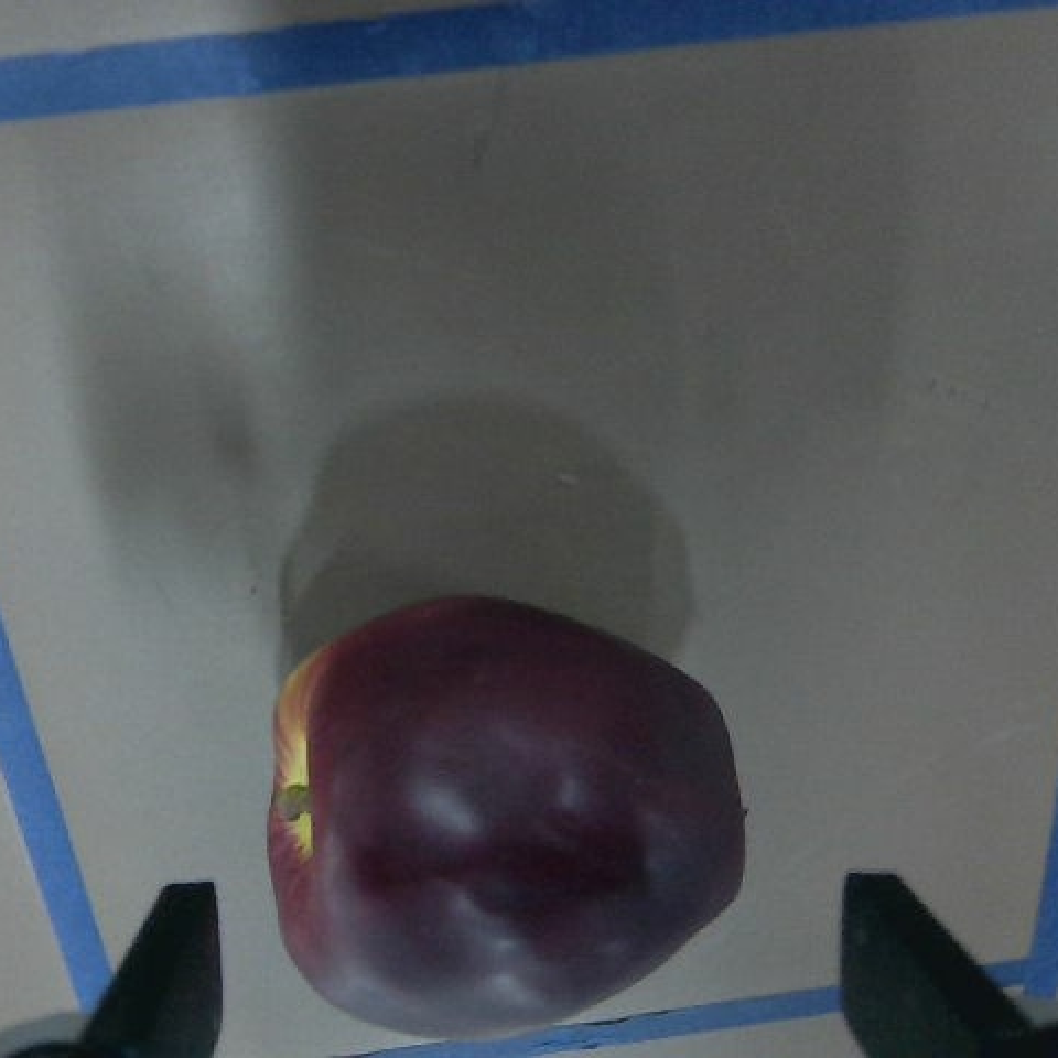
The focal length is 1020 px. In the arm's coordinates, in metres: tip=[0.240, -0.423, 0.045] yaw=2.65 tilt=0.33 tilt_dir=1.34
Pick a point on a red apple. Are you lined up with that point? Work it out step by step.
Red apple: at (505, 821)
Spot straight below the gripper: (523, 898)
Offset right in the image ~ -0.003 m
Offset up in the image ~ 0.012 m
Image right, in the arm's axes = (cos(yaw), sin(yaw)) = (cos(2.65), sin(2.65)) = (-0.882, 0.472)
Image up, in the arm's axes = (-sin(yaw), cos(yaw)) = (-0.472, -0.882)
Move = offset right * image right + offset up * image up = -0.003 * (-0.882, 0.472) + 0.012 * (-0.472, -0.882) = (-0.003, -0.012) m
New position = tip + move = (0.240, -0.423) + (-0.003, -0.012) = (0.237, -0.435) m
Length of the move = sqrt((-0.003)**2 + (-0.012)**2) = 0.012 m
Lined up (within 0.02 m)? 0.012 < 0.02, so yes
